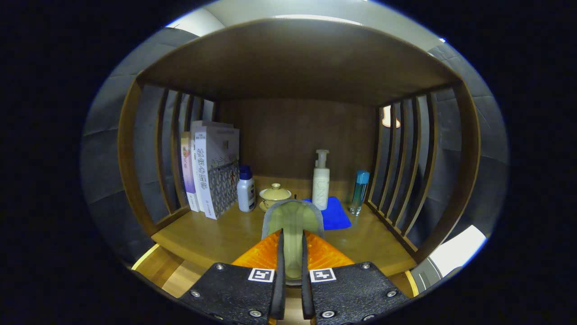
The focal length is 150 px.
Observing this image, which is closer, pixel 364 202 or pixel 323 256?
pixel 323 256

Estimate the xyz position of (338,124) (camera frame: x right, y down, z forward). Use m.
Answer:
(0.138, -0.150, 0.412)

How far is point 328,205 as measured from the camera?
1.285ft

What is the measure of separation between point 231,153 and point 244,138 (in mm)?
89

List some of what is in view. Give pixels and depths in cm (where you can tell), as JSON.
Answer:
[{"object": "blue cap", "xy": [245, 171], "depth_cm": 34.1}, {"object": "tall white pump bottle", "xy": [321, 180], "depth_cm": 36.6}, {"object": "pale green slipper", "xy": [293, 225]}, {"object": "blue cloth", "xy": [336, 216], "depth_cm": 33.1}, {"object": "teal cap", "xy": [362, 177], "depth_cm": 34.4}, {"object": "wooden countertop", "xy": [216, 232], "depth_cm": 26.0}]

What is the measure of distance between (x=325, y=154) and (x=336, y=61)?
256 mm

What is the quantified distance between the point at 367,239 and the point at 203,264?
323 millimetres

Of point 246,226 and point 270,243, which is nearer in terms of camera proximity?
point 270,243

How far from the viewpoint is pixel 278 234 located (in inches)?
5.18

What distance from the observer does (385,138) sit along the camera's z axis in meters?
0.365

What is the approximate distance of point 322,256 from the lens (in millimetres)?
87

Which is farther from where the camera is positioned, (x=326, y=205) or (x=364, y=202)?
(x=364, y=202)

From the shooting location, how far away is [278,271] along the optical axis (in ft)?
0.227

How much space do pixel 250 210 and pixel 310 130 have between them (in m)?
0.307

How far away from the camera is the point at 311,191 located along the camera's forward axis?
1.499 ft

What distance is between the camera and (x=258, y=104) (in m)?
0.413

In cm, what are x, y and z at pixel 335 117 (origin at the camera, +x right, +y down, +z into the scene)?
(12.9, -17.7, 40.7)

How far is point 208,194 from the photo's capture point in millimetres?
289
